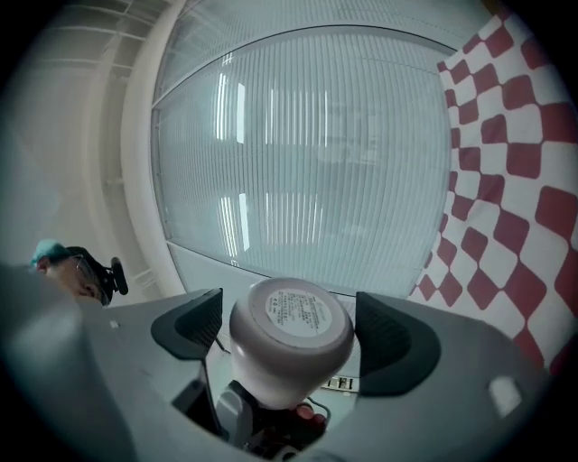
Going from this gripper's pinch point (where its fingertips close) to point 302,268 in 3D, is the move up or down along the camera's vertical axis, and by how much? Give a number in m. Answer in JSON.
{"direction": "down", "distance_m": 0.124}

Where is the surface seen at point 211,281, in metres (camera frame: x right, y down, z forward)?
(-0.556, 0.383, 0.890)

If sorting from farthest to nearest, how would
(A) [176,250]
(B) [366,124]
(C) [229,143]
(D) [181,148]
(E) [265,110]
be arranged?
(A) [176,250] > (D) [181,148] > (C) [229,143] > (E) [265,110] > (B) [366,124]

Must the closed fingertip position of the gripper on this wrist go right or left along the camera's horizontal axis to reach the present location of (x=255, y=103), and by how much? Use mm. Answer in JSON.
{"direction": "left", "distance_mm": 120}

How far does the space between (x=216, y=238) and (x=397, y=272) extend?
896mm

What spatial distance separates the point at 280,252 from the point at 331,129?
0.514 metres

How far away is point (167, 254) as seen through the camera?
3.348ft

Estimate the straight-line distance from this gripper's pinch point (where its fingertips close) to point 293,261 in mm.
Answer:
496

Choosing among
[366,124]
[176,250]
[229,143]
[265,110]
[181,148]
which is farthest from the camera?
[176,250]

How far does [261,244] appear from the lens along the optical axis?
62.3 centimetres

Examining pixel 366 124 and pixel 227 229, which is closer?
pixel 366 124

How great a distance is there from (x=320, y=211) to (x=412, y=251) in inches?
15.26

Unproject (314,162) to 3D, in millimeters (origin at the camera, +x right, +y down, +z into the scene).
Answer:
(91, -224, 434)

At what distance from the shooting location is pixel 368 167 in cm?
38.1

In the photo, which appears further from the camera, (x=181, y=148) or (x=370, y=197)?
(x=181, y=148)

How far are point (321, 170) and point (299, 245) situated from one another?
0.304 meters

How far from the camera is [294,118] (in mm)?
397

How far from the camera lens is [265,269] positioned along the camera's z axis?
0.663m

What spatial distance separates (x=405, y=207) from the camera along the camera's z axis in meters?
0.376

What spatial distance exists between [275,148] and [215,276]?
2.828ft

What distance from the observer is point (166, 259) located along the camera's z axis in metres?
1.084

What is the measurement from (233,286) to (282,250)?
1.559ft

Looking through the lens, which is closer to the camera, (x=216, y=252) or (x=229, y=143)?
(x=229, y=143)

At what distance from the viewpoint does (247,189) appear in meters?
0.552

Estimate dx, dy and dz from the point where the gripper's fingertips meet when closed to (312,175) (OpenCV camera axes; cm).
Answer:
(9.0, -23.7, 34.6)

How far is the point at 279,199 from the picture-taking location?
52.3 centimetres

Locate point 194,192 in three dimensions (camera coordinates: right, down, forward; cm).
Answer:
(-52.5, -20.3, 67.1)
